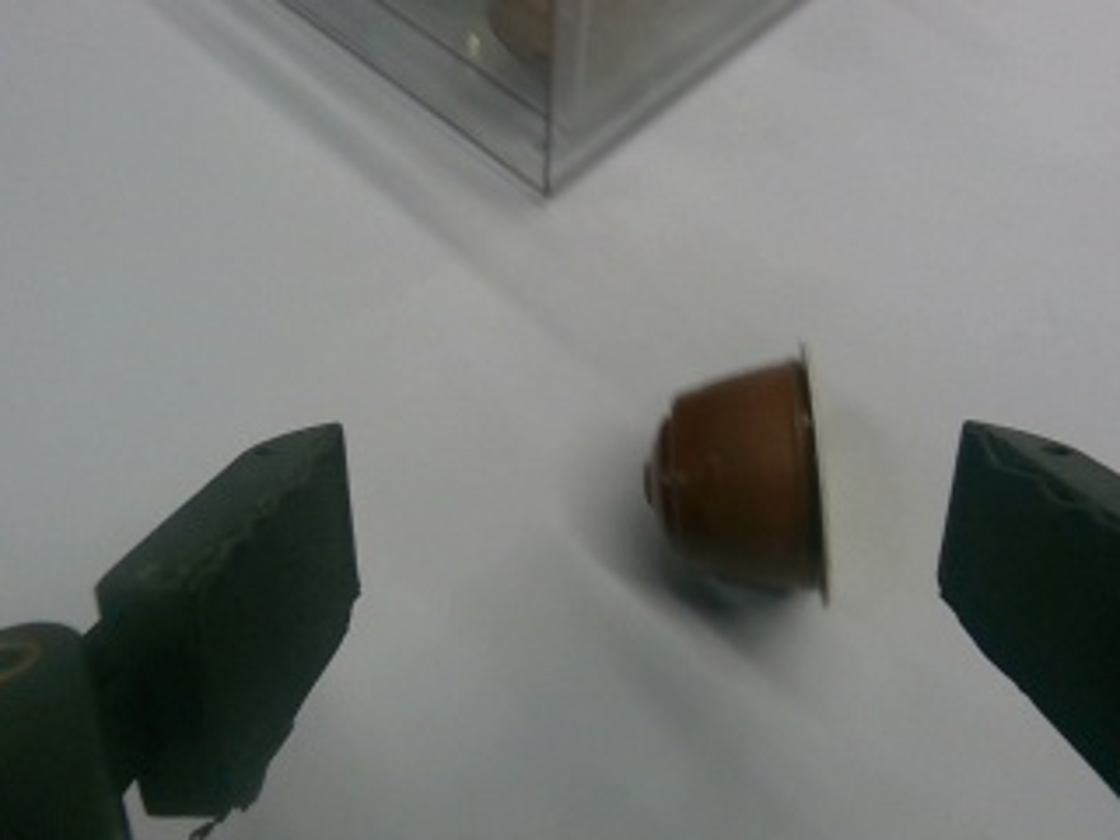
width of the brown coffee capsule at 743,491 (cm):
3.5
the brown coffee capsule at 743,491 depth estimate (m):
0.143
